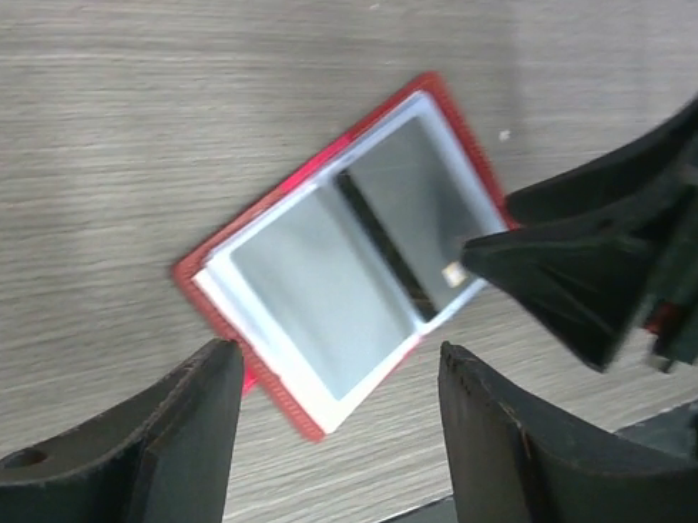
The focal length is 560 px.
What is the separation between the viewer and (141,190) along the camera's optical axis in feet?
0.72

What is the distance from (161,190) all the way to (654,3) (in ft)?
1.06

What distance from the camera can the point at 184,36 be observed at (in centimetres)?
22.7

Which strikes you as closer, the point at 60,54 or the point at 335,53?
the point at 60,54

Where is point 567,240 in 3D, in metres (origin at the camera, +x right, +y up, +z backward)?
(0.081, 0.008, -0.206)

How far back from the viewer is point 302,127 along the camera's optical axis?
25.1 centimetres

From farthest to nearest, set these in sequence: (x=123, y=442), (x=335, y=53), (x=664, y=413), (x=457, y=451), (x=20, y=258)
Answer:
(x=664, y=413) > (x=335, y=53) > (x=20, y=258) > (x=457, y=451) > (x=123, y=442)

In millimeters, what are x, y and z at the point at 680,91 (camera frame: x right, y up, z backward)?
(218, 112, -370)

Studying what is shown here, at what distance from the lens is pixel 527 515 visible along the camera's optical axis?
0.248 ft

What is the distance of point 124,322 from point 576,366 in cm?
25.8

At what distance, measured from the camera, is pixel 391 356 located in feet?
0.88

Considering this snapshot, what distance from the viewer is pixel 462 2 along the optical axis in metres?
0.29

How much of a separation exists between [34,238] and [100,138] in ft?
0.14

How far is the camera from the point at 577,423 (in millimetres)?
89

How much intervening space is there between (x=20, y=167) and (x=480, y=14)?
0.745 feet

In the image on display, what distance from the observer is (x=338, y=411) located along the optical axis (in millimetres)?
256

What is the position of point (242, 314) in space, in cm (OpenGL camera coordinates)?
(-4.4, -2.2, -23.4)

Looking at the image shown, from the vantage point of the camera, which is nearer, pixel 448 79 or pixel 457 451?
pixel 457 451

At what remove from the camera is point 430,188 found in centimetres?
27.6

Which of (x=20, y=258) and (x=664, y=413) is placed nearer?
(x=20, y=258)

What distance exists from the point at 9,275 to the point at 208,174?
0.272ft

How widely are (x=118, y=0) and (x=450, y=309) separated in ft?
0.65

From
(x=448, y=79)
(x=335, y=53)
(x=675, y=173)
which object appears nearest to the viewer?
(x=675, y=173)
